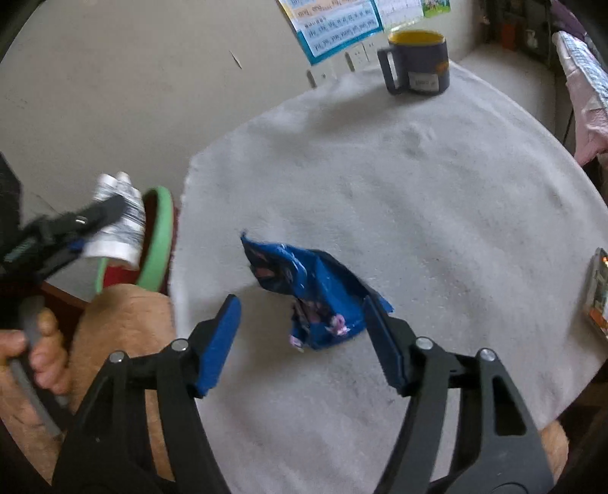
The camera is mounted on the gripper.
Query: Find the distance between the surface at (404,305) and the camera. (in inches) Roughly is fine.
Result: Depth: 6 inches.
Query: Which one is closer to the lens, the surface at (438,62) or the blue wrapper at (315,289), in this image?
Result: That's the blue wrapper at (315,289).
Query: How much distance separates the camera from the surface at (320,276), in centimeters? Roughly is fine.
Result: 13 centimeters from the camera.
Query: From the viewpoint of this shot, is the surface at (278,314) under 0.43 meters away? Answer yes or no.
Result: Yes
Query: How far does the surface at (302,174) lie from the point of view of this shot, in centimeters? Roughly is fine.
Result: Close to 26 centimeters.
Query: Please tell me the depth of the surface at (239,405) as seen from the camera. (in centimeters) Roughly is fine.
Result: Maybe 16 centimeters.
